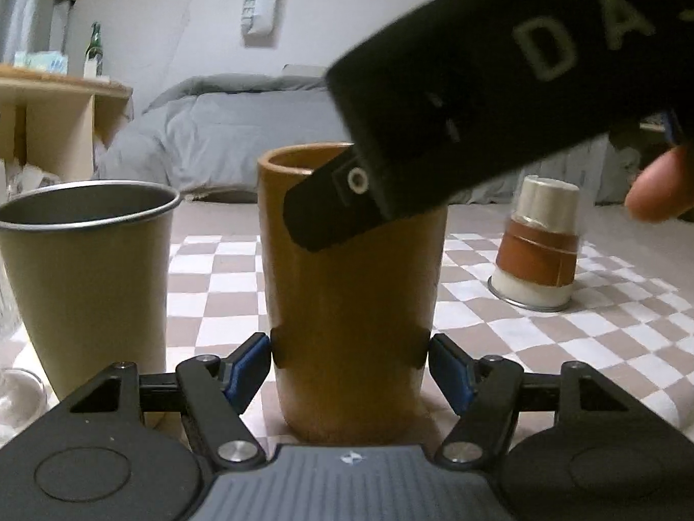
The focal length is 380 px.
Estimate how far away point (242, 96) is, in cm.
107.0
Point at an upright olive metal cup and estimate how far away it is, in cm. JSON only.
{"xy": [86, 278], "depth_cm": 10.3}
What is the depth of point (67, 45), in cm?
98.6
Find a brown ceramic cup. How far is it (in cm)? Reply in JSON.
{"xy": [351, 288], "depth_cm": 11.4}
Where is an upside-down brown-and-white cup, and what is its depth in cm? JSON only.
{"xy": [537, 247], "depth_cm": 28.8}
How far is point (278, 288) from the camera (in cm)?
12.7
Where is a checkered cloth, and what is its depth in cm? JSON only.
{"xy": [606, 339], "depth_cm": 24.7}
